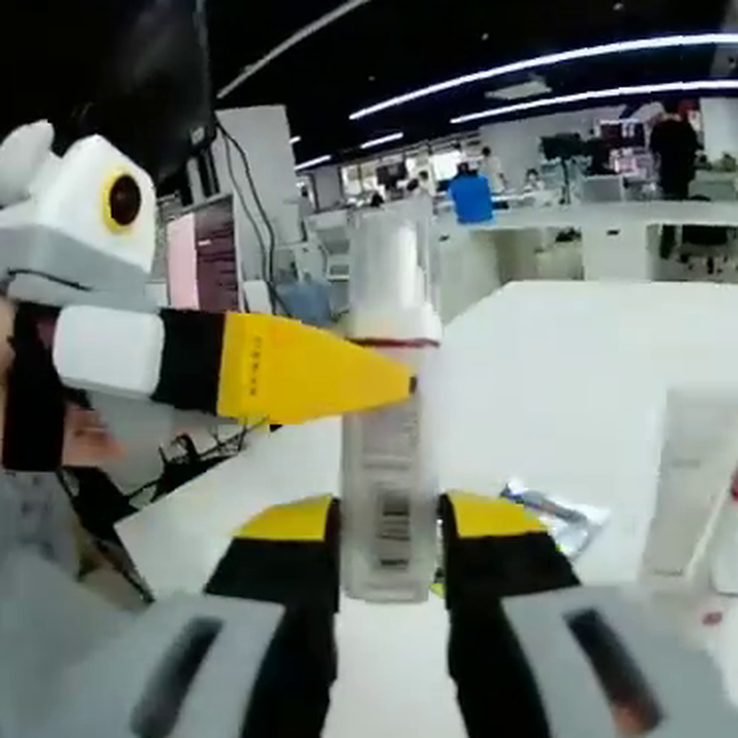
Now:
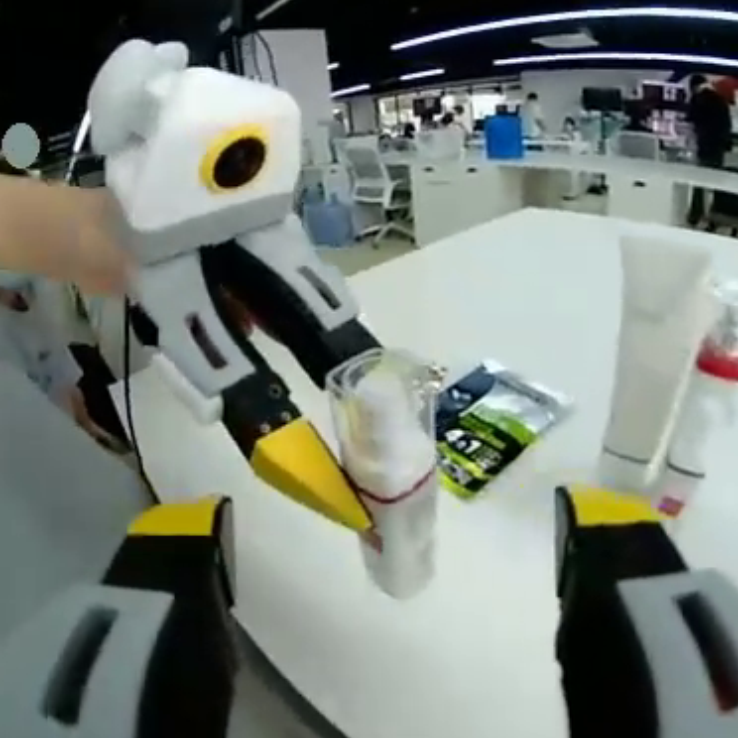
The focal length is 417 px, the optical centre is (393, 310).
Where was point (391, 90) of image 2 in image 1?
[353, 158]
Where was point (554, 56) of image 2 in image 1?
[510, 107]
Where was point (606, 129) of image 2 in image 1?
[568, 175]
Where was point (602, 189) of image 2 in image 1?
[572, 236]
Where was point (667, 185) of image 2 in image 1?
[640, 230]
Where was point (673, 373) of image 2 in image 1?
[710, 503]
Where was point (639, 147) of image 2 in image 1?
[605, 190]
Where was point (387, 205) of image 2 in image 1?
hidden
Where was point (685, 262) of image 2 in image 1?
[723, 408]
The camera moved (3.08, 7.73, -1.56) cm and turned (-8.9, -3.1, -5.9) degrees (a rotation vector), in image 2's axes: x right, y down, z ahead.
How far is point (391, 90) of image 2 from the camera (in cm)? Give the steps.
In image 1: (353, 158)
Lens distortion: too large to triangulate
Depth by eye ≈ 518.2 cm
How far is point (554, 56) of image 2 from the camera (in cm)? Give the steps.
In image 1: (510, 107)
Lens distortion: too large to triangulate
Depth by eye ≈ 465.8 cm
